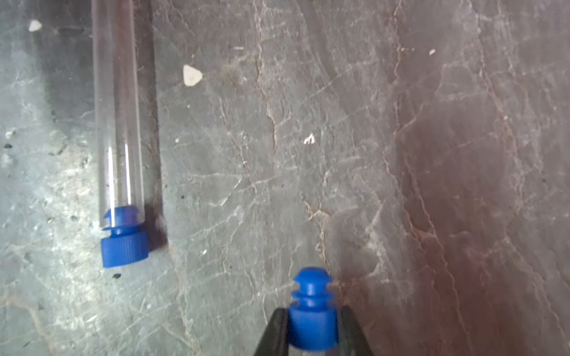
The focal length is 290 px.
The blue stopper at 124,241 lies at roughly twelve centimetres from the camera.
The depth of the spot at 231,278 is thirteen centimetres.
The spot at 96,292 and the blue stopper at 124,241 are three centimetres apart.
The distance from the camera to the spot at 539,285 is fifteen centimetres.
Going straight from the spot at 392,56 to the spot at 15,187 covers seventeen centimetres.
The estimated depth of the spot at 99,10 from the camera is thirteen centimetres.
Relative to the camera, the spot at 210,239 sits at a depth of thirteen centimetres.
